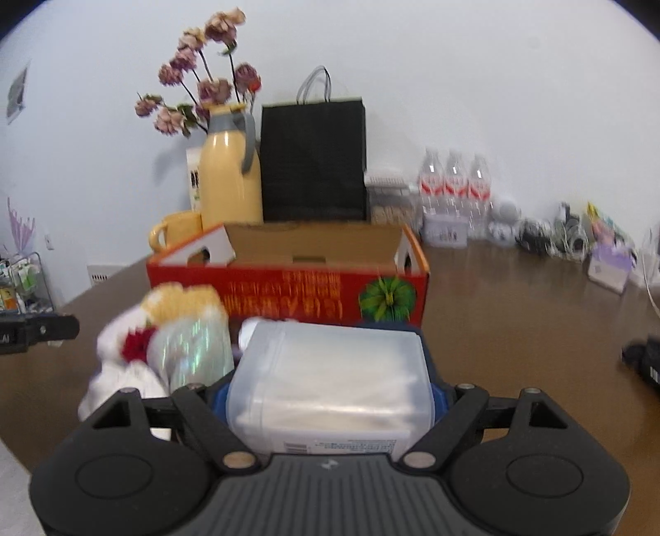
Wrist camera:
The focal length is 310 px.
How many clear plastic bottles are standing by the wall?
There are three clear plastic bottles by the wall.
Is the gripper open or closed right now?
Open, around a container
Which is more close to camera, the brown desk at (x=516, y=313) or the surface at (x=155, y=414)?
surface at (x=155, y=414)
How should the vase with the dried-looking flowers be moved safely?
Hold it firmly by its body or handle and keep it upright so the flowers don't get knocked.
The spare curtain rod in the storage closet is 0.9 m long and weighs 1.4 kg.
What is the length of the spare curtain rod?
The spare curtain rod is 0.9 m long.
